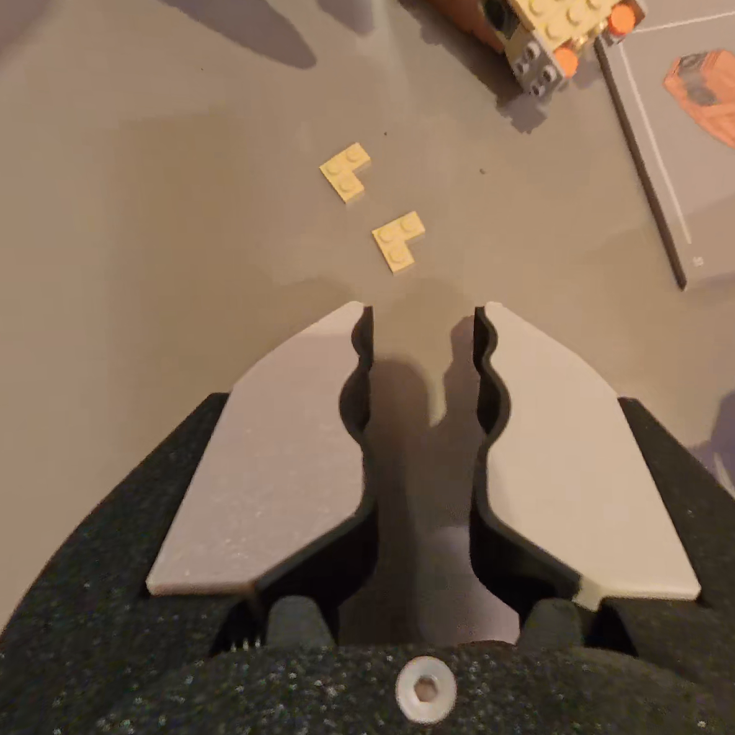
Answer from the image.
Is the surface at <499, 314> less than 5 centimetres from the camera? no
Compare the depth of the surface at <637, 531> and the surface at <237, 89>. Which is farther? the surface at <237, 89>
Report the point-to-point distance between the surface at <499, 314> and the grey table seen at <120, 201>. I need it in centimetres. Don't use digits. fourteen centimetres
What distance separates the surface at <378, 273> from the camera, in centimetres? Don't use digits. sixteen centimetres
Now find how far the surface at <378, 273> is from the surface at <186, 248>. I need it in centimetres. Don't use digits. seven centimetres
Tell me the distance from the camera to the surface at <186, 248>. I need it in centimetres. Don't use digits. seventeen centimetres
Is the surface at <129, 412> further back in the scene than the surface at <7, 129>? no
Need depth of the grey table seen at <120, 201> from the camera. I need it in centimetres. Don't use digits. eighteen centimetres
